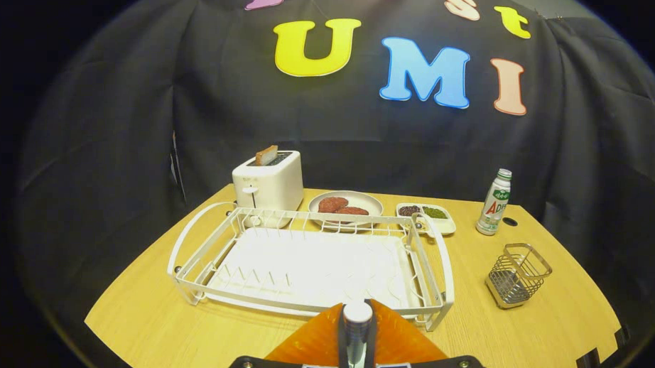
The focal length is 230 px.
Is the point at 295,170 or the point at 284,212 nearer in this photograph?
the point at 284,212

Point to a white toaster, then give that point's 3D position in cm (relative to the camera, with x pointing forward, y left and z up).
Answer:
(268, 184), at (49.4, 12.7, 0.2)

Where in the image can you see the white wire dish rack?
[447,269]

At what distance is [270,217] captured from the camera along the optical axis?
50.7 centimetres

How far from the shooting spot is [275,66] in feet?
2.421

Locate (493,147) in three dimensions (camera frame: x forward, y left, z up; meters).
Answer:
(0.756, -0.652, 0.196)

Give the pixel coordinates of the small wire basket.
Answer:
(517,276)

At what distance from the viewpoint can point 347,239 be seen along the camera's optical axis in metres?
0.480

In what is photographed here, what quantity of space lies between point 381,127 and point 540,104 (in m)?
0.773

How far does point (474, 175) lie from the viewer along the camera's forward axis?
80.2 centimetres

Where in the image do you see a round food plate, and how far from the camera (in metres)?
(369, 199), 0.667 metres

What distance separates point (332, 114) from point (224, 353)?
79.8cm

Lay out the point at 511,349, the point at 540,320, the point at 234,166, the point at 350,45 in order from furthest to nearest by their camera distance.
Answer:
the point at 234,166
the point at 350,45
the point at 540,320
the point at 511,349

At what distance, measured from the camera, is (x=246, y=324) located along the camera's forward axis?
263 mm

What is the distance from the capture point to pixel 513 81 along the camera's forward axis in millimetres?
652

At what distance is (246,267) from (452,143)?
0.813 m

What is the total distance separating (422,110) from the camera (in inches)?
29.67

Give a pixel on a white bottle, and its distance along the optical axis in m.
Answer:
(494, 202), 0.458 m

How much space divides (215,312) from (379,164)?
28.56 inches

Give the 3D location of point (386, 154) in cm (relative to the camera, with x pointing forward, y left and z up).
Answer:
(81.3, -20.9, 12.5)

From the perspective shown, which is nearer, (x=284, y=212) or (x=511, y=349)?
(x=511, y=349)

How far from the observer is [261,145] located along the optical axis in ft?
2.718
